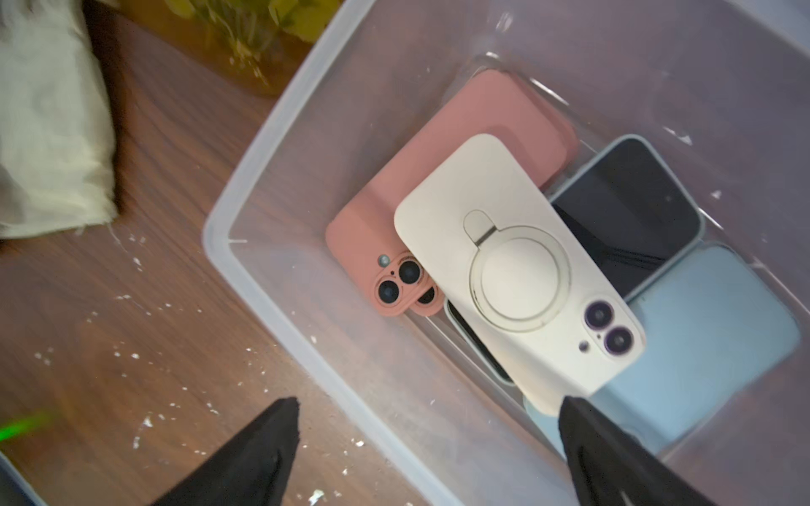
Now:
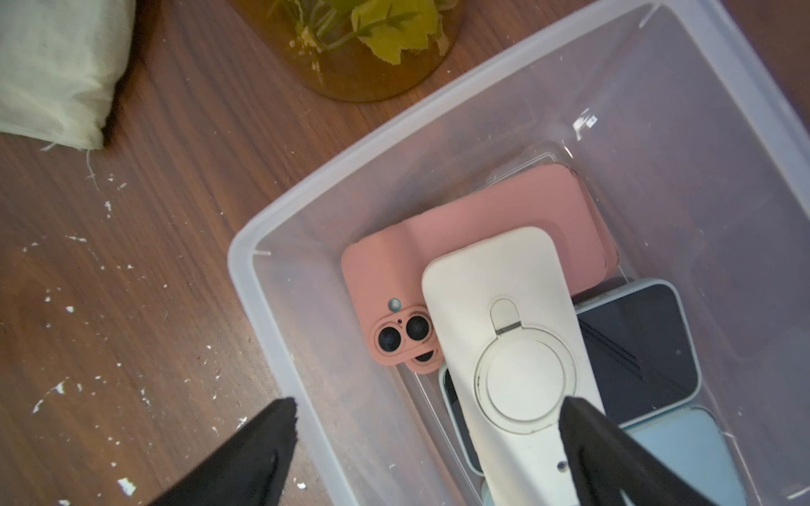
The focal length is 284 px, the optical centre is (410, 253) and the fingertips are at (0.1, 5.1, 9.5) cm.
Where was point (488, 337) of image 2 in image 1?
[470, 252]
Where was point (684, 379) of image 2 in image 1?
[685, 222]
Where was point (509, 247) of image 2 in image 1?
[462, 162]
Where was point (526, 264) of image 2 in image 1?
[483, 172]
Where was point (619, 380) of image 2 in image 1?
[614, 245]
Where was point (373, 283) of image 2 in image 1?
[359, 248]
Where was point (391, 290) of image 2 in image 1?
[377, 248]
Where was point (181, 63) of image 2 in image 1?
[154, 119]
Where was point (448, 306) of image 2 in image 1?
[424, 238]
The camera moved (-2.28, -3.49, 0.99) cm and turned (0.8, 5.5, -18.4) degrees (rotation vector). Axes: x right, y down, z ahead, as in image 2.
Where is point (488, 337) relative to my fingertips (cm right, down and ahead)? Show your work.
In image 1: (470, 252)
Lens distortion: small, but non-square pixels can throw off triangulation
Depth by eye ≈ 15.7 cm
Right of the camera ≈ 4.3 cm
Down from the camera ≈ 4.3 cm
Offset = (right, down, depth) - fingertips = (4.3, 4.3, 15.7) - (0.1, 5.1, 9.5) = (4.2, -0.8, 6.2) cm
Is that point where the fingertips would close? no
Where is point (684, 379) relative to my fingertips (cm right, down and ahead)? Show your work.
In image 1: (685, 222)
Lens distortion: small, but non-square pixels can throw off triangulation
Depth by eye ≈ 17.0 cm
Right of the camera ≈ 16.4 cm
Down from the camera ≈ 7.0 cm
Offset = (right, down, depth) - fingertips = (16.4, 7.0, 17.0) - (0.1, 5.1, 9.5) = (16.3, 1.9, 7.5) cm
Is that point where the fingertips would close? no
